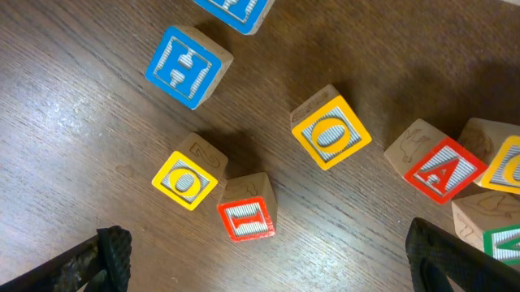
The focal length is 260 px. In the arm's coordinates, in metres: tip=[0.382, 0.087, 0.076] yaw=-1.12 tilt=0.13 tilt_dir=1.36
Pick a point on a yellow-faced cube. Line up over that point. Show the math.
Yellow-faced cube: pixel (329, 130)
Where the gripper would land: (272, 151)
Offset right in the image ≈ 0.030 m
Offset up in the image ≈ 0.025 m
Image right, in the arm's axes = (cos(yaw), sin(yaw)) = (cos(-1.12), sin(-1.12)) = (0.436, -0.900)
Image up, in the arm's axes = (-sin(yaw), cos(yaw)) = (0.900, 0.436)
Move = offset right × image right + offset up × image up = 0.030 × (0.436, -0.900) + 0.025 × (0.900, 0.436) = (0.036, -0.016) m
Goal = tip + move = (0.382, 0.087) + (0.036, -0.016) = (0.418, 0.071) m
Distance to move = √(0.036² + (-0.016)²) = 0.039 m
Already lined up (within 0.02 m)? 0.039 ≥ 0.02, so no
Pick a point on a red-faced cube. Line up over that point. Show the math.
Red-faced cube: pixel (248, 206)
Where the gripper would land: (272, 151)
Offset right in the image ≈ -0.012 m
Offset up in the image ≈ -0.023 m
Image right, in the arm's axes = (cos(yaw), sin(yaw)) = (cos(-1.12), sin(-1.12)) = (0.436, -0.900)
Image up, in the arm's axes = (-sin(yaw), cos(yaw)) = (0.900, 0.436)
Move = offset right × image right + offset up × image up = -0.012 × (0.436, -0.900) + (-0.023) × (0.900, 0.436) = (-0.026, 0.001) m
Goal = tip + move = (0.382, 0.087) + (-0.026, 0.001) = (0.356, 0.088) m
Distance to move = √((-0.026)² + 0.001²) = 0.026 m
Already lined up (within 0.02 m)? 0.026 ≥ 0.02, so no
